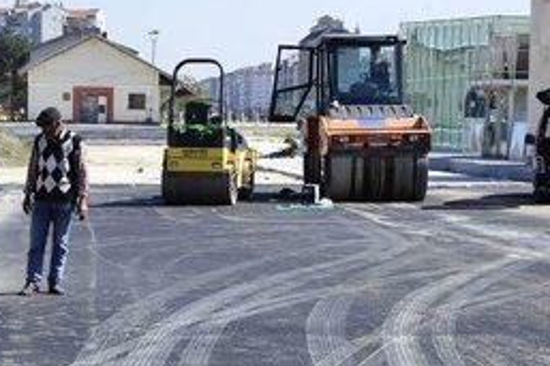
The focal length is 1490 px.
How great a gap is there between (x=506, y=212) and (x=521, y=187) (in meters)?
8.76

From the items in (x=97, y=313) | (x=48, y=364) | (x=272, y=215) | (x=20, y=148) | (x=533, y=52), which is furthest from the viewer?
(x=20, y=148)

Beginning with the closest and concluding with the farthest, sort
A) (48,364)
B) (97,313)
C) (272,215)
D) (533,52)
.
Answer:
(48,364) → (97,313) → (272,215) → (533,52)

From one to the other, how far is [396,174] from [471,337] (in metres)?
16.3

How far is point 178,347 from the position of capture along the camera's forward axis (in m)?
10.8

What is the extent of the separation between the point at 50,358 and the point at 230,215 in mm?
14723

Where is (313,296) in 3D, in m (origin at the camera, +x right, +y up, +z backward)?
(0.35, -1.05, -13.88)

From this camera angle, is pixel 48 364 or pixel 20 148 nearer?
pixel 48 364

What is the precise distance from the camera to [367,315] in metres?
12.6

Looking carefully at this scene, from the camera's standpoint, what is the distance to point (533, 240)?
1997 centimetres

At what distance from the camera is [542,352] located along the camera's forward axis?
1089 centimetres

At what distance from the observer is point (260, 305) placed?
13.2 m

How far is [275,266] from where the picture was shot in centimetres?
1652

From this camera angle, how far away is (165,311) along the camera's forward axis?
41.7ft

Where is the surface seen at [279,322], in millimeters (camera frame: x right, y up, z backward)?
(34, -1132, -12144)

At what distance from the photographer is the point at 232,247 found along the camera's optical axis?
741 inches

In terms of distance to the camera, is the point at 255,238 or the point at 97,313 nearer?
the point at 97,313

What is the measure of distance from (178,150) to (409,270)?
11217 mm

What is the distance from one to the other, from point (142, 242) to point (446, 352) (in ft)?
29.8

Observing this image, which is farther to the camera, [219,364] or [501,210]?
[501,210]

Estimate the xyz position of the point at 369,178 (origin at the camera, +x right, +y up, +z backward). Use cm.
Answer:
(173, 8, -2777)

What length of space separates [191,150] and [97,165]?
67.4 feet

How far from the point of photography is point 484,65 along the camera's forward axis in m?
51.8
